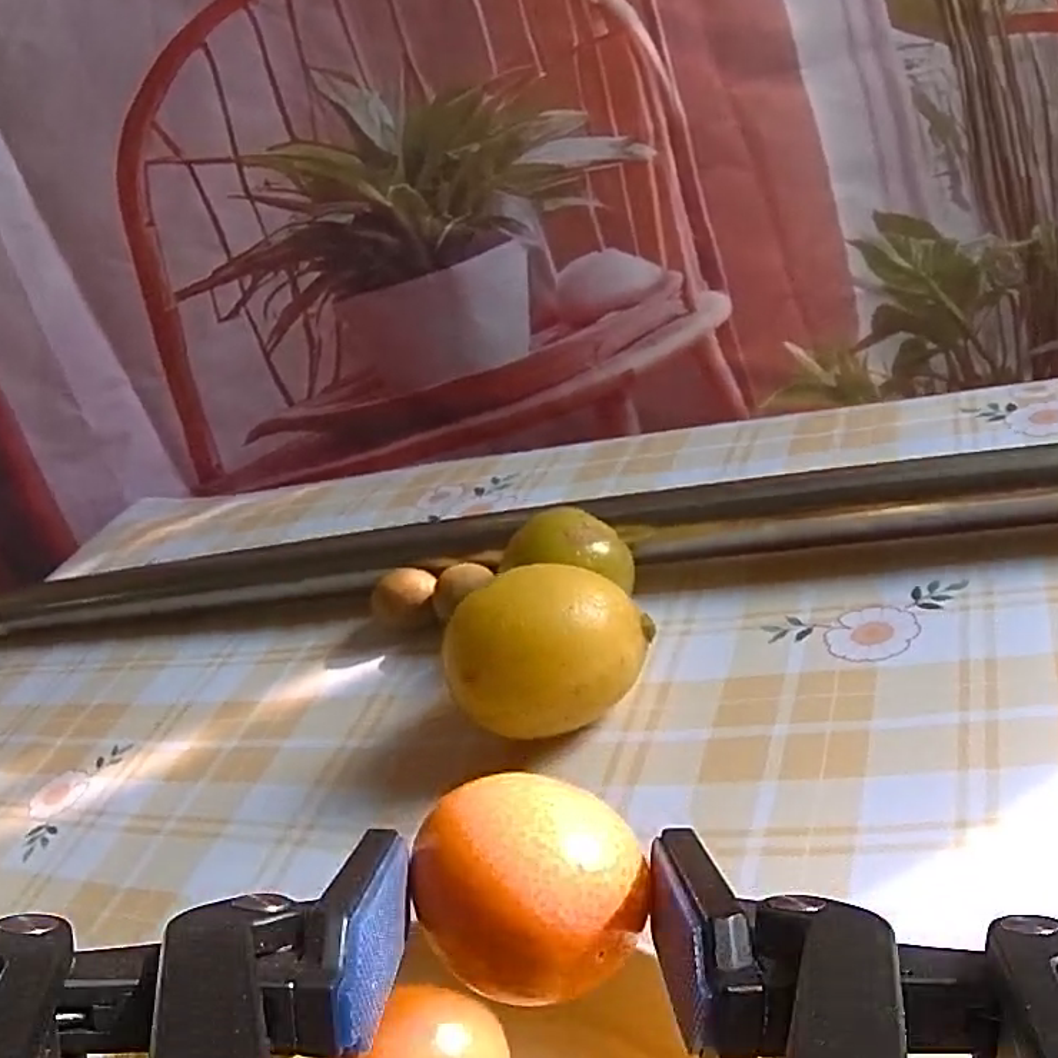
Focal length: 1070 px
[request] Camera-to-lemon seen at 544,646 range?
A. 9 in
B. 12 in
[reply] B
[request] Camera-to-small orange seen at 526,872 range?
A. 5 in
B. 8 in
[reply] A
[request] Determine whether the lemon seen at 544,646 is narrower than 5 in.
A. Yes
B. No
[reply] A
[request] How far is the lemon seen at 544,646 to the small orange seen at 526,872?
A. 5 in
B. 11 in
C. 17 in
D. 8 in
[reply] D
